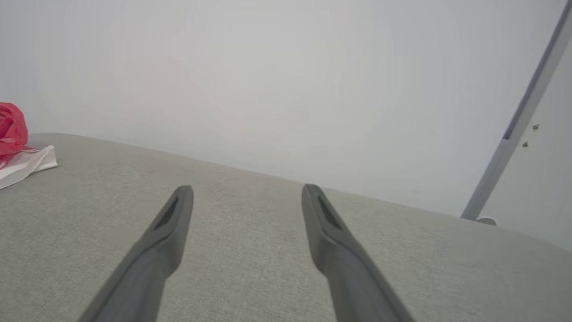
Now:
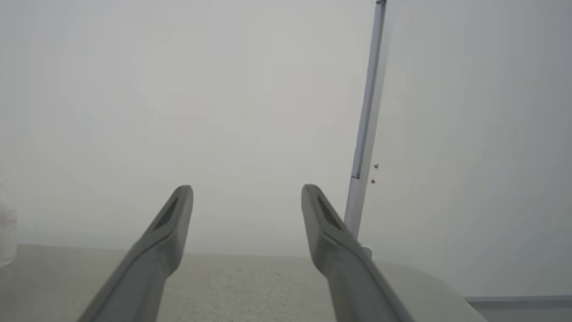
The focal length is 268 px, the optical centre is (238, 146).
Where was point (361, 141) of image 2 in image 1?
[526, 94]
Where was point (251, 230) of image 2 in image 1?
[364, 173]
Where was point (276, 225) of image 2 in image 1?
[393, 173]
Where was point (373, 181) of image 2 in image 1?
[525, 145]
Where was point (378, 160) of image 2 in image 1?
[539, 122]
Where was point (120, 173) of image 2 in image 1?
[243, 97]
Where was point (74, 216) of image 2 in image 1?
[196, 132]
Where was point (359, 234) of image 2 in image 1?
[488, 202]
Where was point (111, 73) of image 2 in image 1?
out of view
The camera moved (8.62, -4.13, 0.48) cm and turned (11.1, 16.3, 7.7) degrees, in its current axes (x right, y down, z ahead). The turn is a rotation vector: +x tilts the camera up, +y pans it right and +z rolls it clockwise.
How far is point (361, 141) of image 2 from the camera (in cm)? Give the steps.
Same point in image 1: (526, 94)
Lens distortion: too large to triangulate
Depth ≈ 60.9 cm
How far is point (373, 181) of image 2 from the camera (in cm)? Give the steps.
Same point in image 1: (525, 145)
Lens distortion: too large to triangulate
Depth ≈ 64.0 cm
